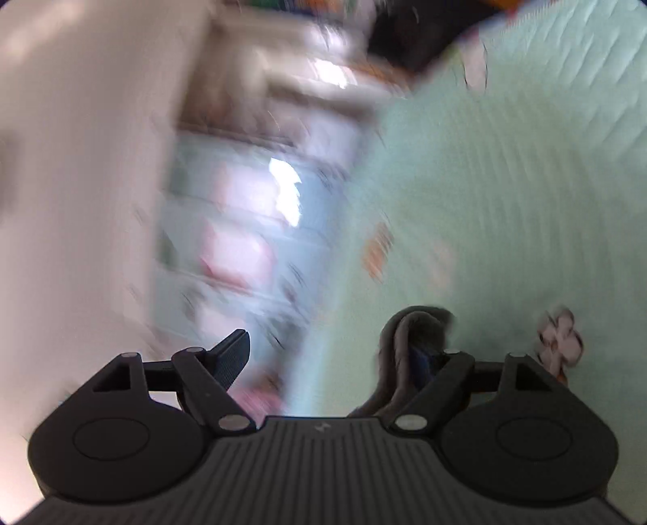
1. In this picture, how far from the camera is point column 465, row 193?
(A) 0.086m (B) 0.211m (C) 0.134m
(B)
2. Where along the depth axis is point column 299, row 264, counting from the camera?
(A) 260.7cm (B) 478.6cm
(A)
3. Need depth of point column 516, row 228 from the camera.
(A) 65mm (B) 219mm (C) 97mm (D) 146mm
(D)
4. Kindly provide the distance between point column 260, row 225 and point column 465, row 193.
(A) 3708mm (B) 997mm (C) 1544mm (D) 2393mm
(D)
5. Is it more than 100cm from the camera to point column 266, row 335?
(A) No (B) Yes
(B)
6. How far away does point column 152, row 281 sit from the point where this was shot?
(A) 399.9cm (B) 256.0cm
(B)
